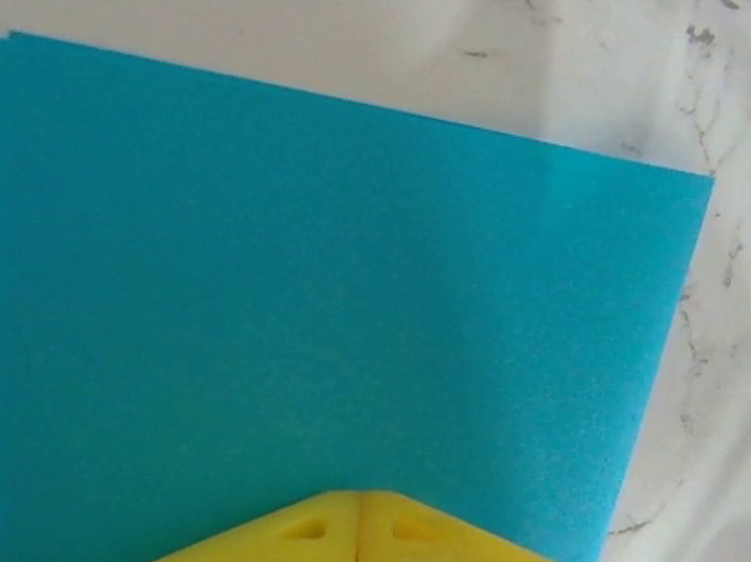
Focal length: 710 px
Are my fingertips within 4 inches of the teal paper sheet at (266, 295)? Yes
